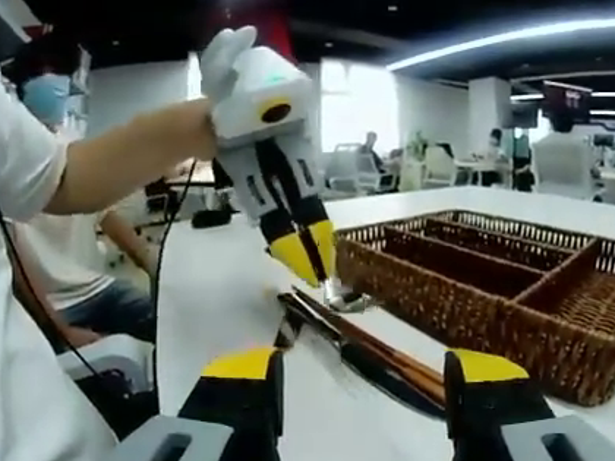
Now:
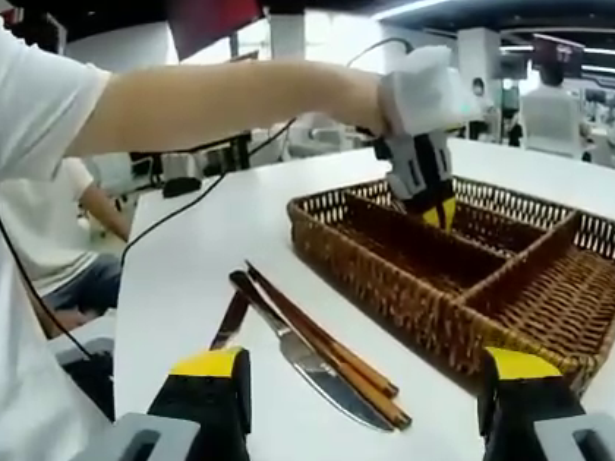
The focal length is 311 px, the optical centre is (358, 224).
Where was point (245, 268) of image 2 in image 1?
[292, 291]
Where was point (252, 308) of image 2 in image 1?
[306, 325]
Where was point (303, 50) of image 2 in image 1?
[319, 98]
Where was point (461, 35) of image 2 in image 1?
[473, 85]
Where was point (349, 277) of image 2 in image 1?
[400, 295]
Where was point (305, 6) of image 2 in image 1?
[321, 55]
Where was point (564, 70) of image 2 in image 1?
[573, 117]
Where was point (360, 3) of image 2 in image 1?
[375, 53]
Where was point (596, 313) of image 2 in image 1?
out of view
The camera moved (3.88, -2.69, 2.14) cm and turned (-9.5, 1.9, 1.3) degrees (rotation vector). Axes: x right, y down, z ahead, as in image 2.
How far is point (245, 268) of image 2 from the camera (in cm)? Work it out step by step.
Same point in image 1: (292, 291)
Lens distortion: too large to triangulate
Estimated depth: about 32.2 cm
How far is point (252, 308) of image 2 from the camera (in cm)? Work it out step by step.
Same point in image 1: (306, 325)
Lens distortion: too large to triangulate
Estimated depth: about 25.8 cm
